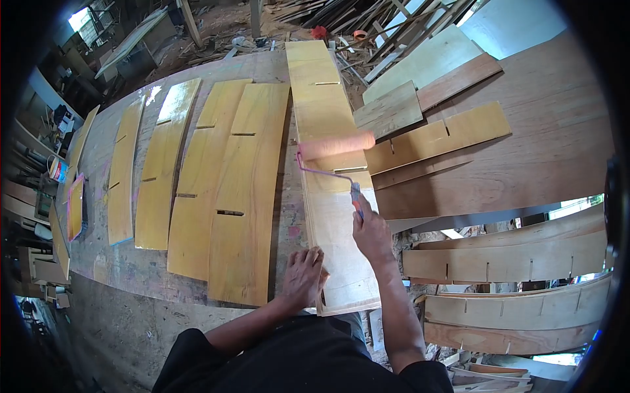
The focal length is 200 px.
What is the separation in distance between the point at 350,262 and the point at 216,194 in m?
0.48

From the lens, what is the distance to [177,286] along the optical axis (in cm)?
56.1

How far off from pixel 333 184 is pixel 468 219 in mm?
1248

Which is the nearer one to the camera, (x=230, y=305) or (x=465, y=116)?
(x=230, y=305)

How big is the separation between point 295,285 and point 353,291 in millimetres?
183

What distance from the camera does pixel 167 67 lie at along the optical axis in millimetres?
1854

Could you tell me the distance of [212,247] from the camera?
57.3cm

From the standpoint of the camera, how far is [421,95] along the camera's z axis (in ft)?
3.42

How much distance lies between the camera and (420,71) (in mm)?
1082

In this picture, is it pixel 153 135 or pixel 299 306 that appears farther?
pixel 153 135

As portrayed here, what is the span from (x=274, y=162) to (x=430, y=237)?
134.8cm

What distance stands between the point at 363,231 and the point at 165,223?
2.228 feet

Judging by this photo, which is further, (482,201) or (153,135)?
(482,201)

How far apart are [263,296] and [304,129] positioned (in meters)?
0.55

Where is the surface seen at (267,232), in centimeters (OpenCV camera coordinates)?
(-14.0, 8.7, 61.0)

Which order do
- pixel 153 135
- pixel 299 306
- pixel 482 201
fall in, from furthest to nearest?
pixel 482 201, pixel 153 135, pixel 299 306

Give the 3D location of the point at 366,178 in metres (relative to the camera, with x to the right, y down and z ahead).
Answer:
(0.167, -0.080, 0.608)

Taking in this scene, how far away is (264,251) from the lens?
0.60 metres

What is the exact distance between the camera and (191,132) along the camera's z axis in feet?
2.31

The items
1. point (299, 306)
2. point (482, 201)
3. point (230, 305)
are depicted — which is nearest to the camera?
point (299, 306)

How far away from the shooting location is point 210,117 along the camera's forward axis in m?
0.71

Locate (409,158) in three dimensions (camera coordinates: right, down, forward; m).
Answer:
(0.592, -0.286, 1.113)

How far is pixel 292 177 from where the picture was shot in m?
0.67
